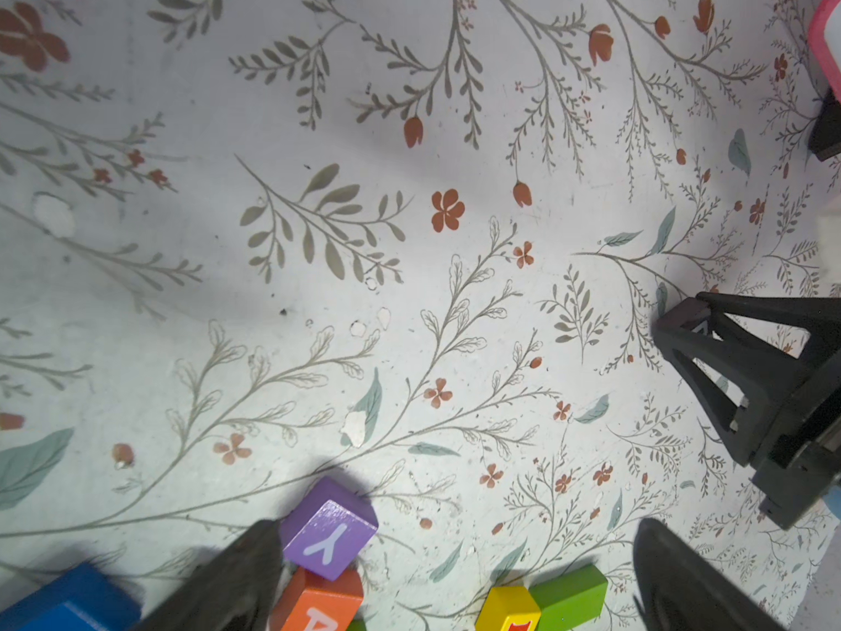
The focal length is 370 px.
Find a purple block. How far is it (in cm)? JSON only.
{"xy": [324, 532], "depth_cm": 15.4}
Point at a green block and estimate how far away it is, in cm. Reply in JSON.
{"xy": [567, 597], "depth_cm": 24.5}
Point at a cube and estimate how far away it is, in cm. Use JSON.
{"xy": [74, 615], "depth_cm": 12.2}
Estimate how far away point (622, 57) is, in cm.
17.9
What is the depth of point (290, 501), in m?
0.160
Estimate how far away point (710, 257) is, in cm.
24.5
